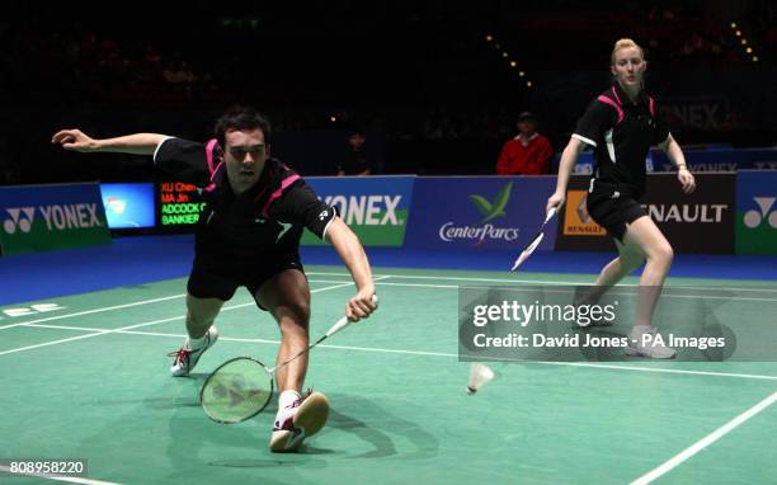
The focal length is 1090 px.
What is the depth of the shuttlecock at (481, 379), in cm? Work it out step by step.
Edge pixels: (474, 362), (474, 393)
Real span ≈ 16.5 cm
Apparent span = 393 - 362 = 31 px
Distance = focal length · real span / apparent span = 1090 · 16.5 / 31 = 580.2 cm
